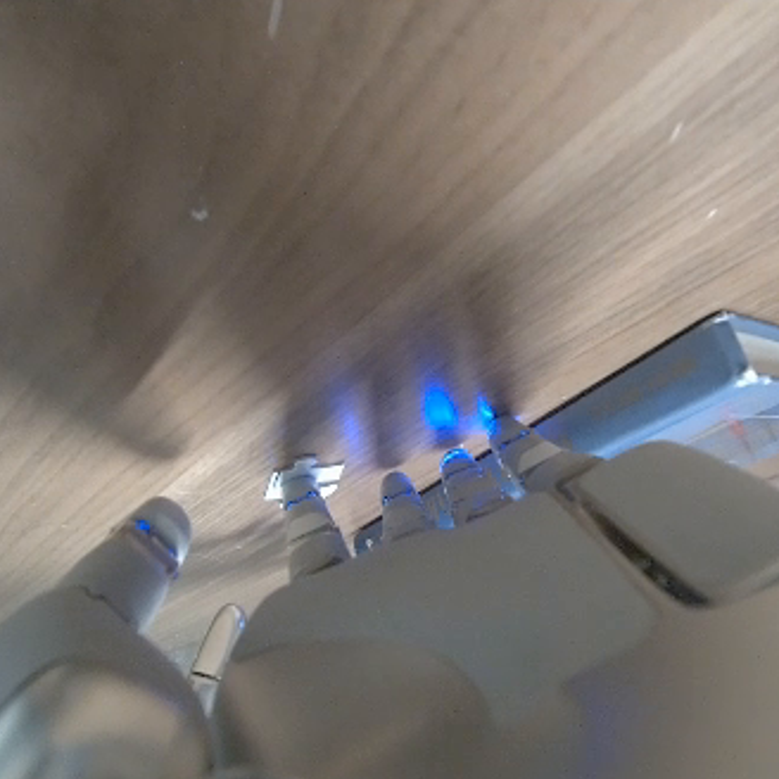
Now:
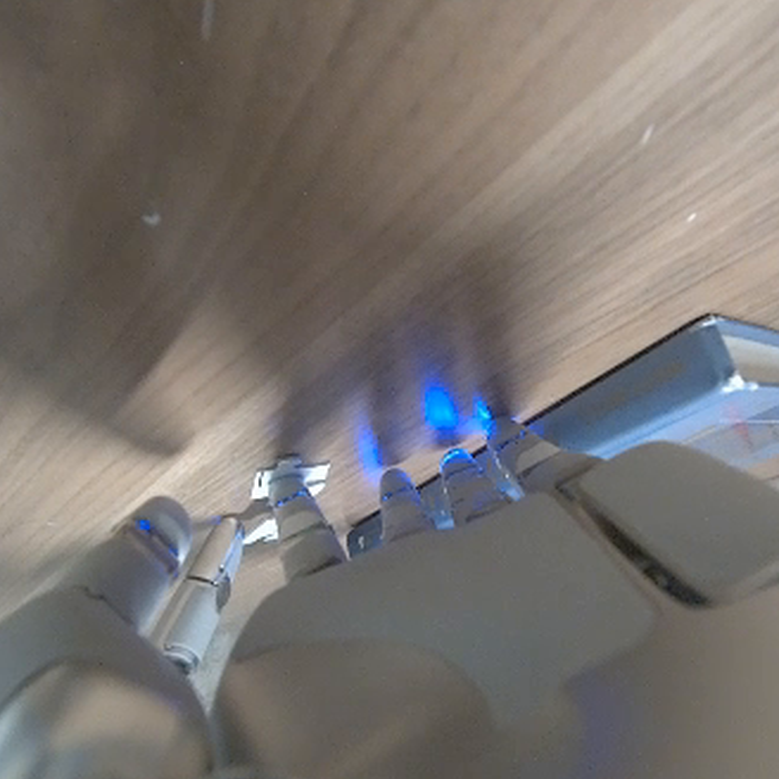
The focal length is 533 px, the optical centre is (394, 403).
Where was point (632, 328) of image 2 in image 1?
[647, 325]
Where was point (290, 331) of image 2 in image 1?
[320, 327]
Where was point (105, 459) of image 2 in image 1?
[124, 461]
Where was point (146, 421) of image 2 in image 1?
[171, 420]
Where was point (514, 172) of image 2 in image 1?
[548, 168]
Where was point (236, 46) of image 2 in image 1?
[298, 43]
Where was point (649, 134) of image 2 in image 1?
[678, 131]
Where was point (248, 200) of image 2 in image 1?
[293, 195]
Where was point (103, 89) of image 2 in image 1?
[168, 84]
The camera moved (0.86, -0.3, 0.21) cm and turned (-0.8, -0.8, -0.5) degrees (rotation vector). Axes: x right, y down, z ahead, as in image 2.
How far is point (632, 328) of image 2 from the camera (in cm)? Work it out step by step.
Match in image 1: (647, 325)
Lens distortion: small
Corrected for the turn = (647, 325) rotated by (0.8, 0.8, 0.5) degrees = (657, 319)
Disparity in x = 657 - 632 = 25 px
Pixels from centre = 657 - 394 = 263 px
Depth = (focal length * move right - pixels from centre * move ahead) / disparity = (533 * 0.86 - 263 * 0.21) / 25 = (458.38 - 55.23) / 25 = 403.15 / 25 = 16.1 cm
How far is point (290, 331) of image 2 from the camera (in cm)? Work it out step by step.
Match in image 1: (320, 327)
Lens distortion: small
Corrected for the turn = (320, 327) rotated by (0.8, 0.8, 0.5) degrees = (328, 319)
Disparity in x = 328 - 290 = 38 px
Pixels from centre = 328 - 394 = -66 px
Depth = (focal length * move right - pixels from centre * move ahead) / disparity = (533 * 0.86 - (-66) * 0.21) / 38 = (458.38 - (-13.86)) / 38 = 472.24 / 38 = 12.4 cm
